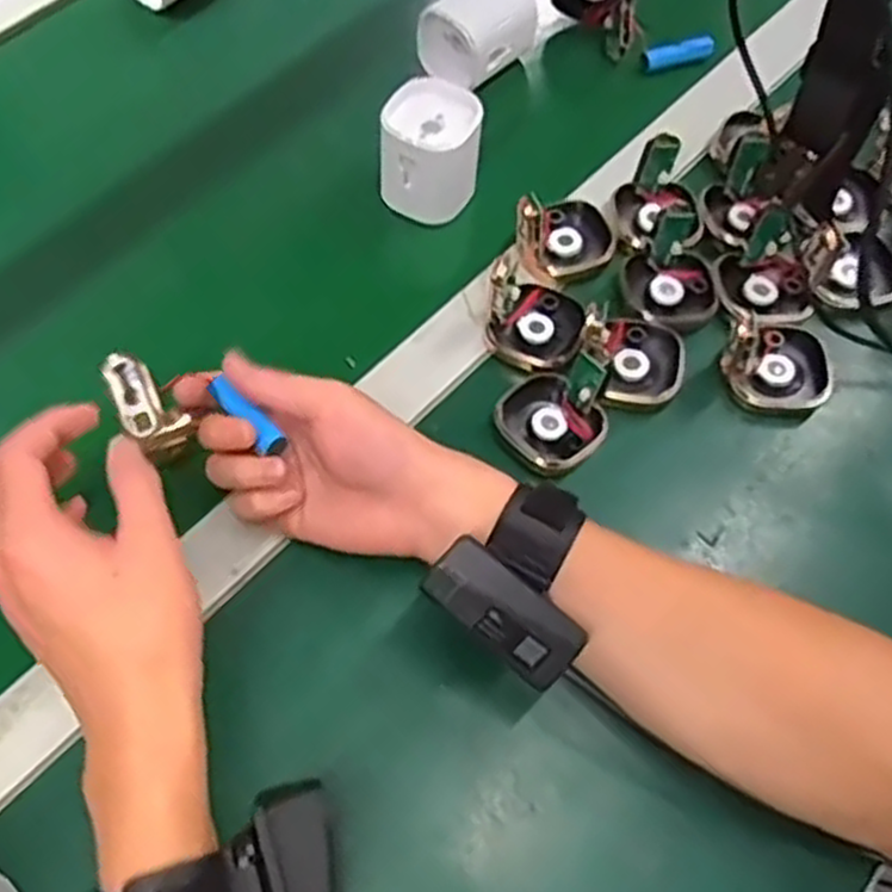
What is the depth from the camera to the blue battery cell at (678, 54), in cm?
61.4
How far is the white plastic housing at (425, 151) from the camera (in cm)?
55.1
